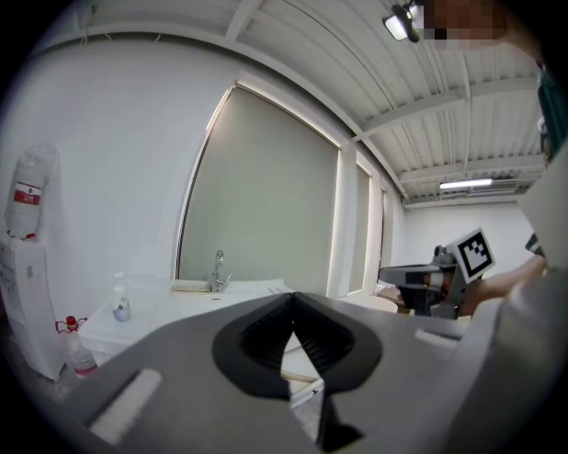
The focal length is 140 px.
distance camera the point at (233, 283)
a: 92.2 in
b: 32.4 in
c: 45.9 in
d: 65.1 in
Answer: b
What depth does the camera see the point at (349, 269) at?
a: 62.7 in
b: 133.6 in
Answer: a
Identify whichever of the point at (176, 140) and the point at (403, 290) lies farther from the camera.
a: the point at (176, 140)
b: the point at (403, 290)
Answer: a
